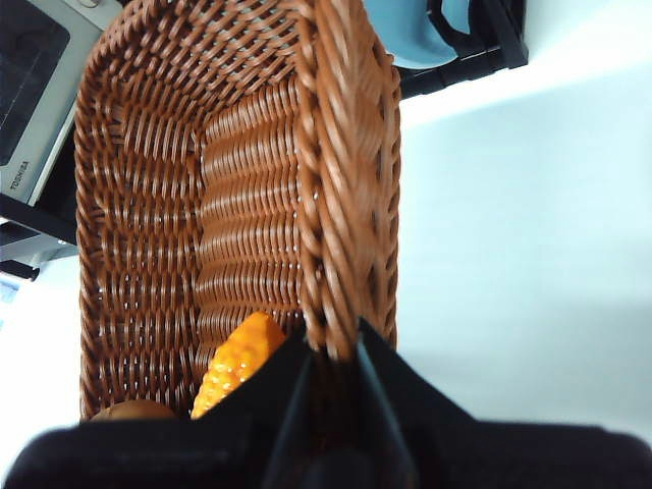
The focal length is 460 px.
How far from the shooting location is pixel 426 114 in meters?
0.45

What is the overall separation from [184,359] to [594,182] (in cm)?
29.2

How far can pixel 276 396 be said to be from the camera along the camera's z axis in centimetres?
8.6

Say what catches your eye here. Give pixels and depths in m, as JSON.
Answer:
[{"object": "brown wicker basket", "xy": [246, 164], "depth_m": 0.233}, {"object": "orange corn", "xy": [236, 368], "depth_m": 0.187}, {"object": "microwave", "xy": [31, 61], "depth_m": 0.609}, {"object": "tan potato", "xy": [127, 411], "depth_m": 0.220}]

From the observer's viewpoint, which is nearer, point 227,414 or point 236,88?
point 227,414

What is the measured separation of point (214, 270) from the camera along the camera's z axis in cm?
24.4

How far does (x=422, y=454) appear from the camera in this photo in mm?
62

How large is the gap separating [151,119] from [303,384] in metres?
0.20

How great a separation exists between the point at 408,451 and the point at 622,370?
0.26 meters

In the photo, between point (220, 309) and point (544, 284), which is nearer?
point (220, 309)

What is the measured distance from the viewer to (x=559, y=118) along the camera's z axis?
359 millimetres

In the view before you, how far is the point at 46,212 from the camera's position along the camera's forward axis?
59.4 cm

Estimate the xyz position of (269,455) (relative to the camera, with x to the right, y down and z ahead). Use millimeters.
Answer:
(-9, 31, 68)

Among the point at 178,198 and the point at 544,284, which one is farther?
the point at 544,284

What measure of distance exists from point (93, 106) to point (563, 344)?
0.31 meters

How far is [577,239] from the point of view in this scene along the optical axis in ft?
1.03

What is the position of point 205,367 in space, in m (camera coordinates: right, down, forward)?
(-0.067, 0.065, 0.239)

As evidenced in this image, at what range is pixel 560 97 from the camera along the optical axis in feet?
1.20
